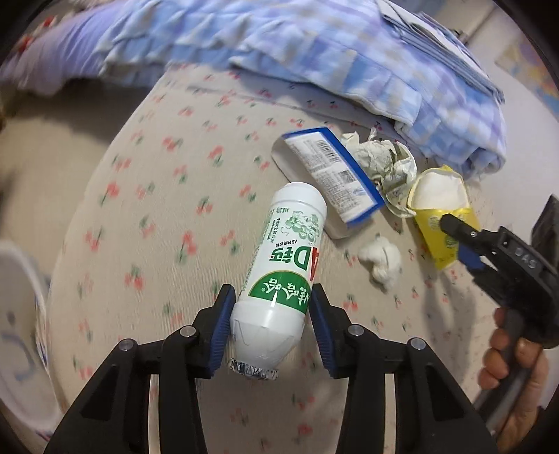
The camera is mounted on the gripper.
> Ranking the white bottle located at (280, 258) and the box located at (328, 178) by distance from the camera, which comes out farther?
I'd go with the box.
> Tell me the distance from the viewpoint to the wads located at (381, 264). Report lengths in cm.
15.8cm.
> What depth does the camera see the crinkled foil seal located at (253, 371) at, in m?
0.075m from the camera.
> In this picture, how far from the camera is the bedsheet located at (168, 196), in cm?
13.8cm.
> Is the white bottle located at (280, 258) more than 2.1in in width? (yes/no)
no
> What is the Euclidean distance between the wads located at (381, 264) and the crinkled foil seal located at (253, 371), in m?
It comes to 0.130m.
